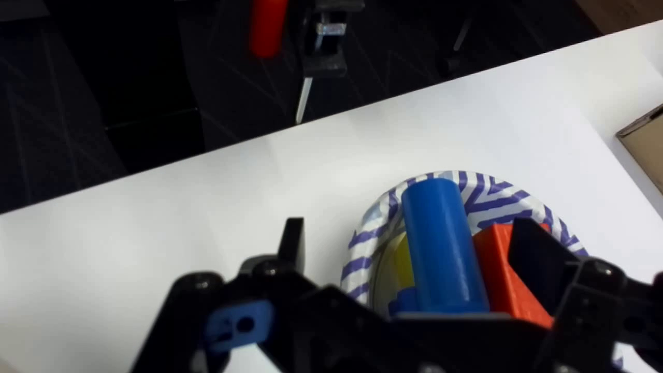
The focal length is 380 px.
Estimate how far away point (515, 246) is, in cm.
15.5
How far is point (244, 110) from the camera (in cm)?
110.7
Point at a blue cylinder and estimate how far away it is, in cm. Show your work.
Pixel: (445, 264)
Opposite edges: (410, 257), (472, 242)
Apparent span = √((472 - 410)² + (257 - 242)²) = 64 px
Real span ≈ 2.9 cm
Distance = focal length · real span / apparent span = 380 · 2.9 / 64 = 17.2 cm
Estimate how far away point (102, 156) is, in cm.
96.0
